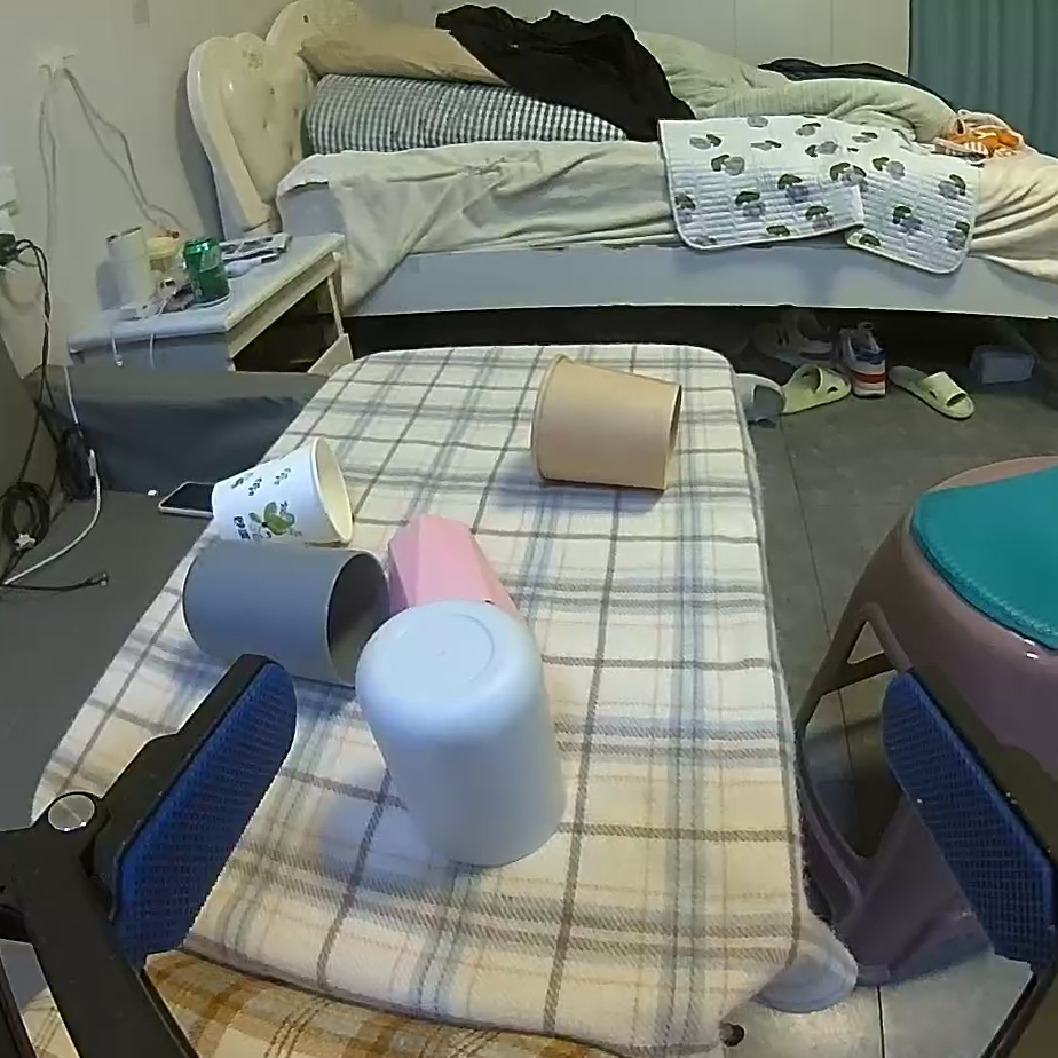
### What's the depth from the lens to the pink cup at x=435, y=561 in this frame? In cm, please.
34.4 centimetres.

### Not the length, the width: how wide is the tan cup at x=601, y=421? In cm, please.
9.0 centimetres.

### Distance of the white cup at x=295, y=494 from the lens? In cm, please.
40.7 centimetres.

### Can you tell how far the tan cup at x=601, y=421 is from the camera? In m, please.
0.444 metres.

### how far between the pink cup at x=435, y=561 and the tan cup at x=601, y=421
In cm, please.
15.0 centimetres.

